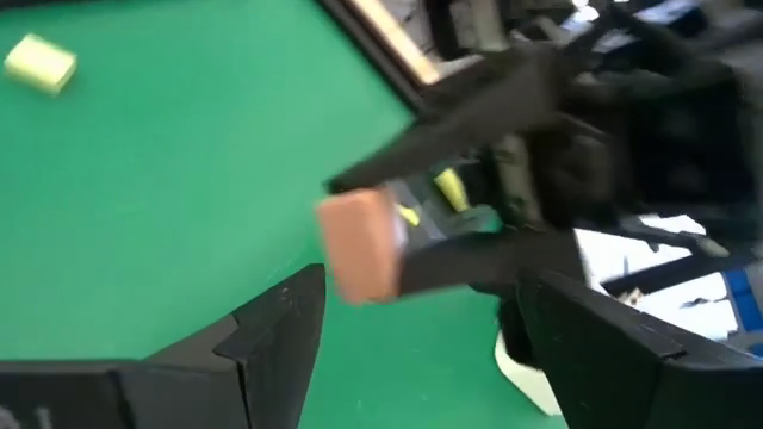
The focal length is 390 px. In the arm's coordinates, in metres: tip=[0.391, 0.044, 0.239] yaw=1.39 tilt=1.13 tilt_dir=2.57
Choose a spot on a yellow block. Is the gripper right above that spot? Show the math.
Yellow block: pixel (41, 64)
Where the gripper would land: (400, 295)
Offset right in the picture ≈ -0.170 m
Offset up in the picture ≈ 0.215 m
Picture right, in the arm's axes = (cos(yaw), sin(yaw)) = (cos(1.39), sin(1.39)) = (0.180, 0.984)
Picture up, in the arm's axes = (-sin(yaw), cos(yaw)) = (-0.984, 0.180)
Move = offset right × picture right + offset up × picture up = -0.170 × (0.180, 0.984) + 0.215 × (-0.984, 0.180) = (-0.242, -0.129) m
New position = tip + move = (0.391, 0.044) + (-0.242, -0.129) = (0.149, -0.085) m
Length of the move = √((-0.242)² + (-0.129)²) = 0.274 m
Lined up (within 0.02 m)? 0.274 ≥ 0.02, so no
